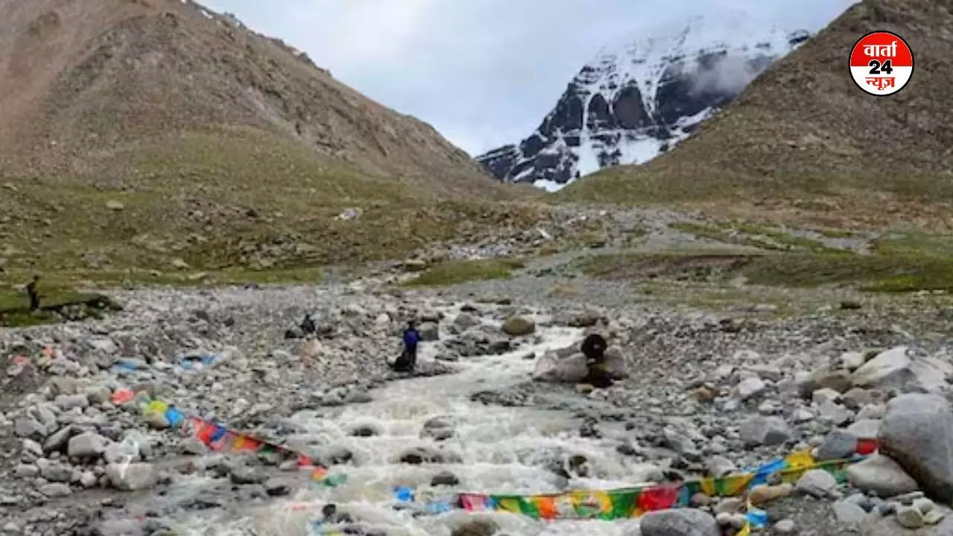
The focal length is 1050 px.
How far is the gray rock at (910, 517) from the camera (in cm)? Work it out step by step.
Endpoints: (895, 517), (923, 517)
True size: about 33.9 cm
Size in the image = 923 - 895 = 28 px
Depth = focal length * true size / size in the image = 1050 * 33.9 / 28 = 1271.2 cm
